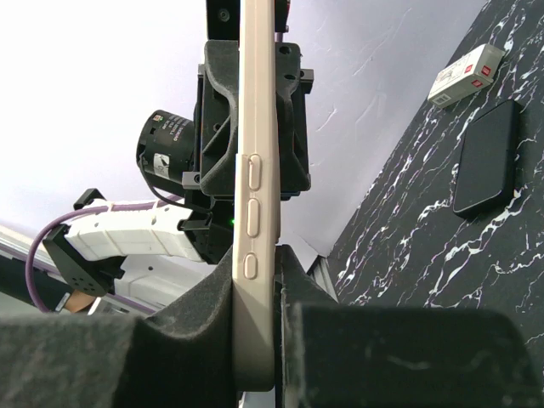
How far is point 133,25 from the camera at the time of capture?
700 mm

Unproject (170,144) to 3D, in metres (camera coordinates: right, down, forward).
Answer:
(-0.083, -0.048, 0.305)

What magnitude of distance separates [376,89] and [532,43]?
29.9 cm

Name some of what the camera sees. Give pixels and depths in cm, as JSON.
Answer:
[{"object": "black flat slab", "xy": [484, 156], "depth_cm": 42.5}]

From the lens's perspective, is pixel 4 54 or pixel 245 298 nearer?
pixel 245 298

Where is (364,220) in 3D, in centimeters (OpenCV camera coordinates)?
(17.8, 3.2, 70.5)

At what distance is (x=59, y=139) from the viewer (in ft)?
2.456

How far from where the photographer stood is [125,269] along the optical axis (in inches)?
19.24

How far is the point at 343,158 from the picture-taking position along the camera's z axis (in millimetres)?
769

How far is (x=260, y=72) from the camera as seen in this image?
0.401 ft

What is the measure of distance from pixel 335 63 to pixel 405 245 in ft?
1.304

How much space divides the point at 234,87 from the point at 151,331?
0.557 feet

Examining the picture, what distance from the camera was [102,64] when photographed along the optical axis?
71.5cm

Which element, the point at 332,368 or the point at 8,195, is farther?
the point at 8,195

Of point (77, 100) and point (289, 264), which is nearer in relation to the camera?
point (289, 264)

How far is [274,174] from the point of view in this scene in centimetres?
11.4

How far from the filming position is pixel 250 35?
0.127 metres

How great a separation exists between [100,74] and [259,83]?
715mm
